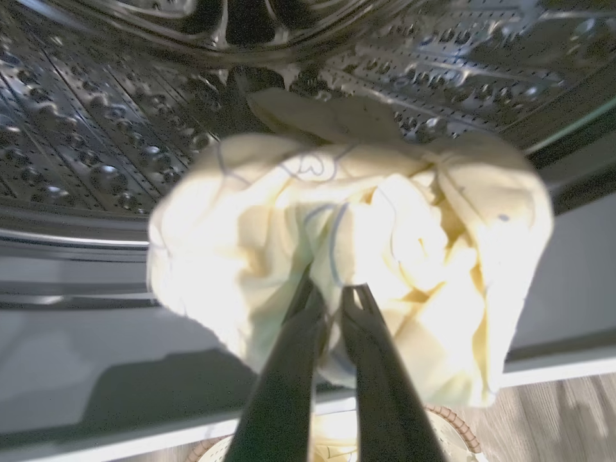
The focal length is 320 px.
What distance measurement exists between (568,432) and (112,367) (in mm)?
614

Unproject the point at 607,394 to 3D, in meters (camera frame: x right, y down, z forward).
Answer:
(0.490, 0.271, 0.458)

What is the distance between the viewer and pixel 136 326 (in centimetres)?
15.8

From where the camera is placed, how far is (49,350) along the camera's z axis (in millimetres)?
141

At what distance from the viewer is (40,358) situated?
13.8cm

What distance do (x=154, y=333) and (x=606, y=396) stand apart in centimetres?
67.2

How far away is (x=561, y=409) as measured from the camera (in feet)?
1.471

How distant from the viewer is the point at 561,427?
438 millimetres

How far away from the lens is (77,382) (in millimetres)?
142

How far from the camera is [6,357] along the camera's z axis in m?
0.131

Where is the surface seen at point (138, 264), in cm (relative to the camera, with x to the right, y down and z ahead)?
(-9.0, 1.8, 17.5)

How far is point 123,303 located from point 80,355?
0.090 feet

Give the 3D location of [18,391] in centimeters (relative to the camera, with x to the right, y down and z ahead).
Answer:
(-11.6, 6.4, 13.0)

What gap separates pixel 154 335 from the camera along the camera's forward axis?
158mm

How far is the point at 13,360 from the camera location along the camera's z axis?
0.434 ft
